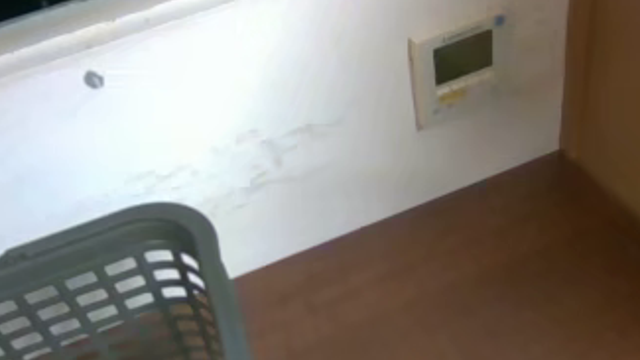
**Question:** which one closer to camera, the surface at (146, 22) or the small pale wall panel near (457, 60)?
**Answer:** The surface at (146, 22).

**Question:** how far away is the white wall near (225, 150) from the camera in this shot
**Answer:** Around 0.750 m.

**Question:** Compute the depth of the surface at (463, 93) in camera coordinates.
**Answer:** Around 0.812 m.

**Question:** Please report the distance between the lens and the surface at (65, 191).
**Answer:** Around 0.713 m.

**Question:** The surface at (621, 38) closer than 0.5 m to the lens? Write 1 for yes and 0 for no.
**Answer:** 0

